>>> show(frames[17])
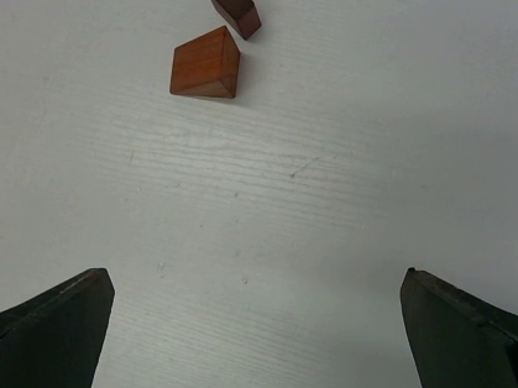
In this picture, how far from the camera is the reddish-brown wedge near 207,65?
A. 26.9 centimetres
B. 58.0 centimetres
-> A
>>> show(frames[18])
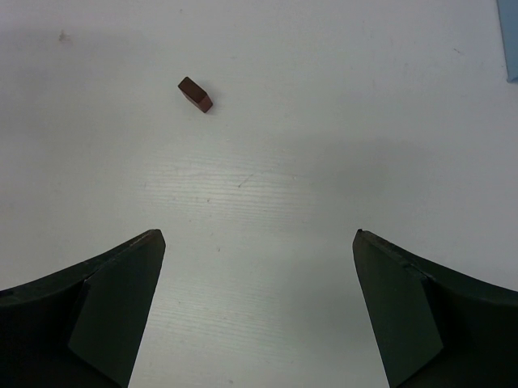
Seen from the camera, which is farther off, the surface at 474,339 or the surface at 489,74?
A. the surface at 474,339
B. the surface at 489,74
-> B
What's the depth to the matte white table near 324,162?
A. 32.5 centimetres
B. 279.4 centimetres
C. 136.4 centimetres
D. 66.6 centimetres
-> A
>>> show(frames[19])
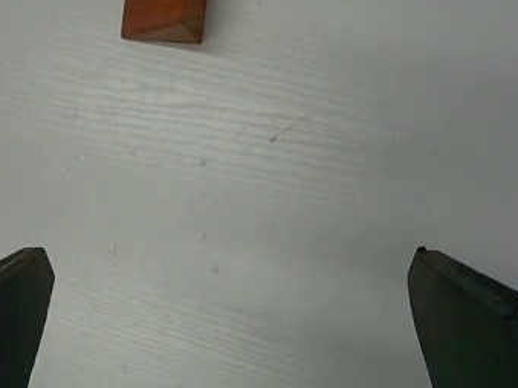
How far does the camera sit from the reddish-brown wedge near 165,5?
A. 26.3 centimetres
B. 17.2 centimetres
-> A
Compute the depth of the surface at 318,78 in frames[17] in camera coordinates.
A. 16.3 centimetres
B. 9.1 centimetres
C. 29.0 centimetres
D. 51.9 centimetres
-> C
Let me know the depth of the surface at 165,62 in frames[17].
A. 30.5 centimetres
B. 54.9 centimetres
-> A
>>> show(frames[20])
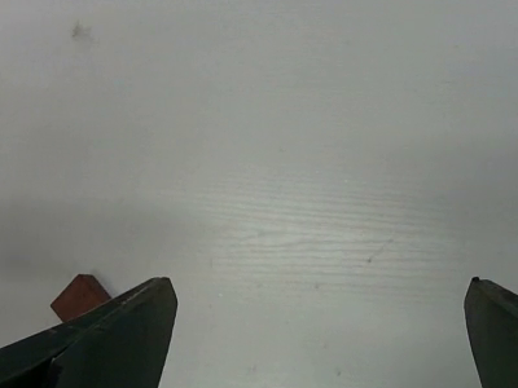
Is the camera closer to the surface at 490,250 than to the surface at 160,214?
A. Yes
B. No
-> A
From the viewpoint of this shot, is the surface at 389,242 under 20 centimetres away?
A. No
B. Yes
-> A
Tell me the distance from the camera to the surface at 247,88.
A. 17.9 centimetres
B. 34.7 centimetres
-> B
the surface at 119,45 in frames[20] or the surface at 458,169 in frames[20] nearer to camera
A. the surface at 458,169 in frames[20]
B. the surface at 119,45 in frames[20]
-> A
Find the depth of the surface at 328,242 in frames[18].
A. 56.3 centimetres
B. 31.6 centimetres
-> B
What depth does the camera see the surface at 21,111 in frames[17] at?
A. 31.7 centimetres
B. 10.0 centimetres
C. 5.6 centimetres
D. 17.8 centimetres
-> A
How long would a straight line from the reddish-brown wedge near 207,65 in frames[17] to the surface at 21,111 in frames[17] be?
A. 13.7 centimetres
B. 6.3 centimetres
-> A
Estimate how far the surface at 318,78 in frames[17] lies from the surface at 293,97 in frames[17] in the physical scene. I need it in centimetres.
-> 1.8 centimetres
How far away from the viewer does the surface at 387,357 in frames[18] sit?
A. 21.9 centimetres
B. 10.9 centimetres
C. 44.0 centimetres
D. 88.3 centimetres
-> B
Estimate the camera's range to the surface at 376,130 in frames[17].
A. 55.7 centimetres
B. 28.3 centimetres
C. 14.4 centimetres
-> B
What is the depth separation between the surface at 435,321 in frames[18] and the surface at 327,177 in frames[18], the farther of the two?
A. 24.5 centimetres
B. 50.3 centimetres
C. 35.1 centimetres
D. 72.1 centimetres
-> A
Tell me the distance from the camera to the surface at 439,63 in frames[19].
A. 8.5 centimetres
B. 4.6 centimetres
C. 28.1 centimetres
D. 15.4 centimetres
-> C
